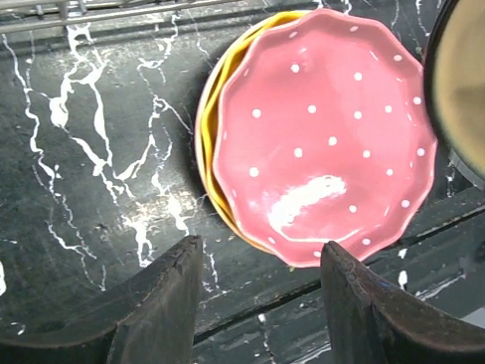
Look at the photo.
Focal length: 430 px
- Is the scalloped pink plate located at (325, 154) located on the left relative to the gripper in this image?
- No.
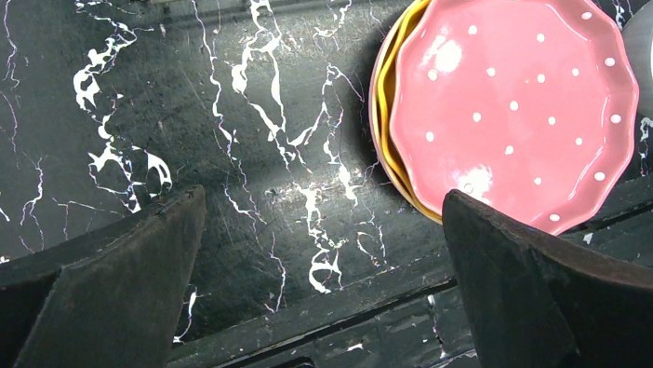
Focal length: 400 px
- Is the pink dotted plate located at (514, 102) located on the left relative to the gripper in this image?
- No.
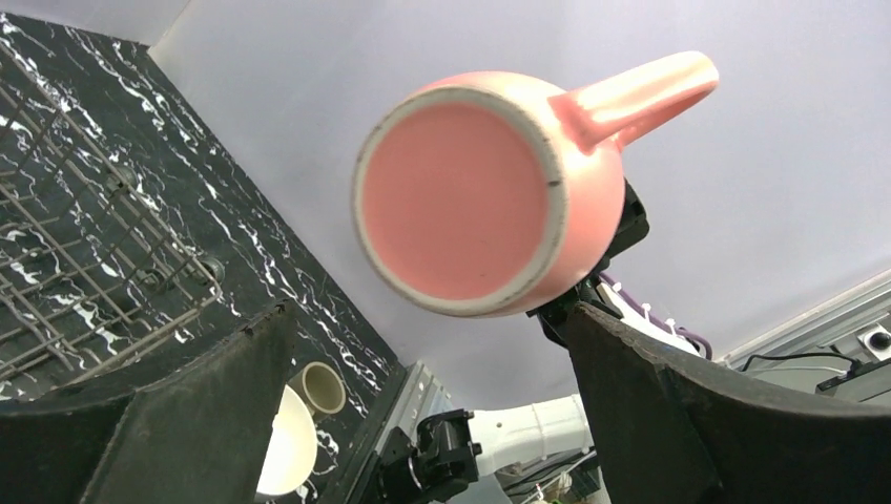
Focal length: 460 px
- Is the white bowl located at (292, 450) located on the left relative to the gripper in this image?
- Yes.
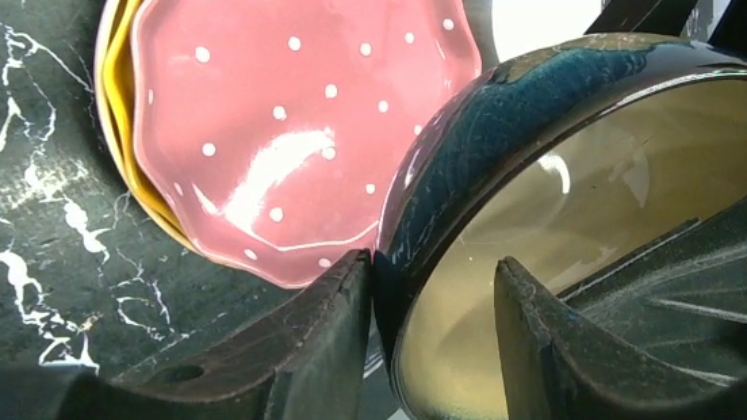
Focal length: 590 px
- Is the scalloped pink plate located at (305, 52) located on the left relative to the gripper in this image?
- Yes.
